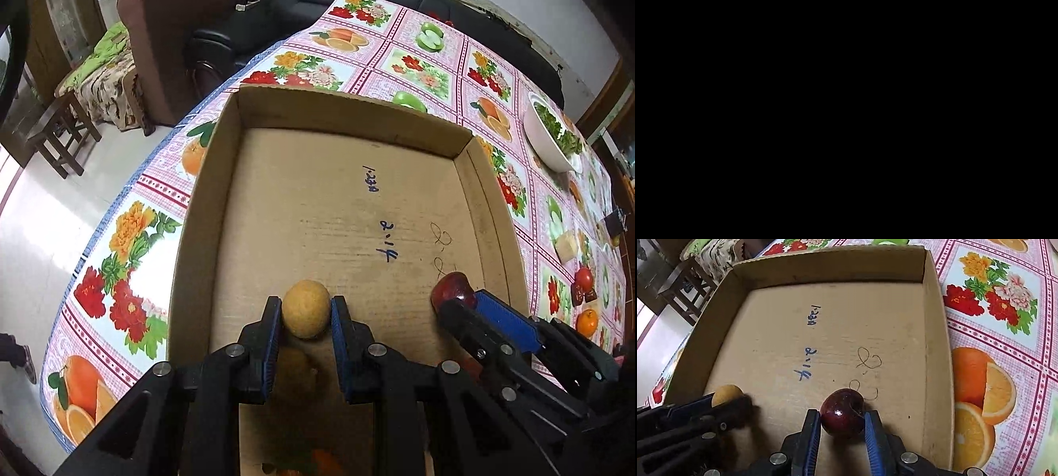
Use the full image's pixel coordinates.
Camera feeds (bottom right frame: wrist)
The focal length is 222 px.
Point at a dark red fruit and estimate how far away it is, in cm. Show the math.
Location: (842, 412)
Opposite edges: (841, 439), (844, 388)
Span in the image = √((844 − 841)² + (439 − 388)²) = 51 px
Physical span ≈ 3.0 cm
Distance = focal length × physical span / span in the image = 222 × 3.0 / 51 = 13.1 cm
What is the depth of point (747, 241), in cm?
115.8
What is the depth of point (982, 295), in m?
0.164
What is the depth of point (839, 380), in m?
0.156
